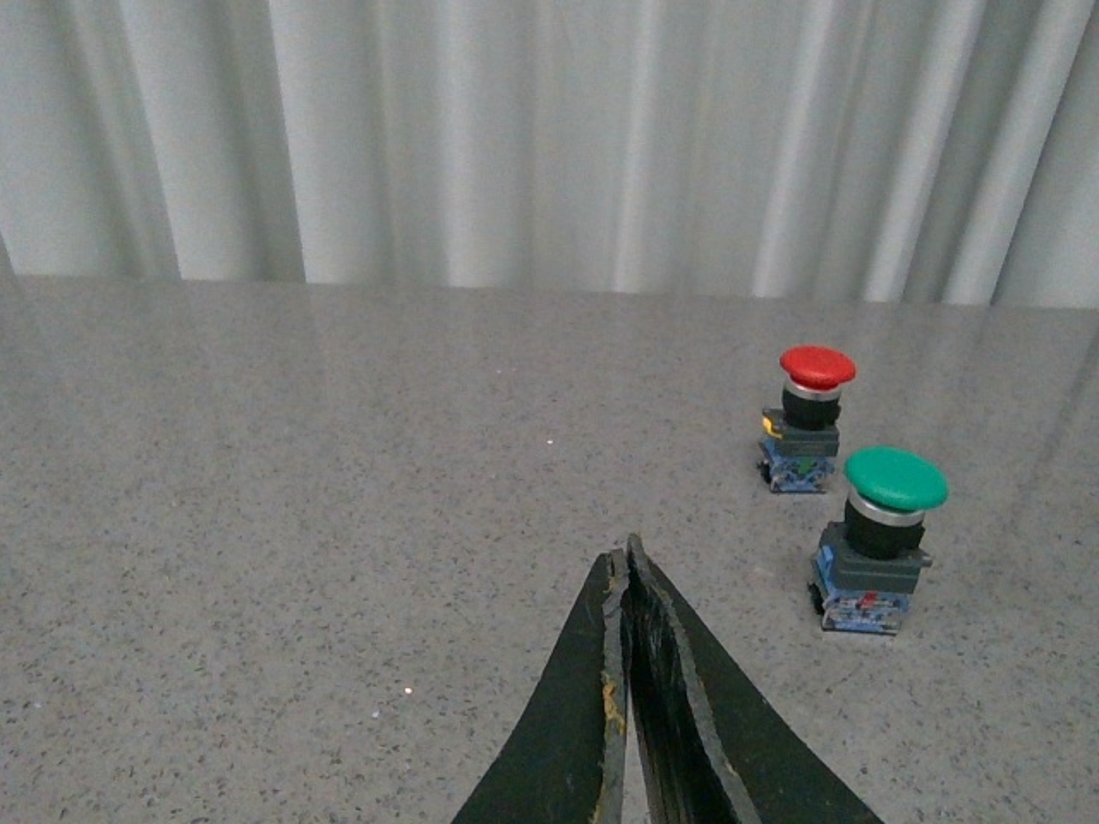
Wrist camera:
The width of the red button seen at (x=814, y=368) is 36 mm.
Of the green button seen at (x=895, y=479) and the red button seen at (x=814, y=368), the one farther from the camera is the red button.
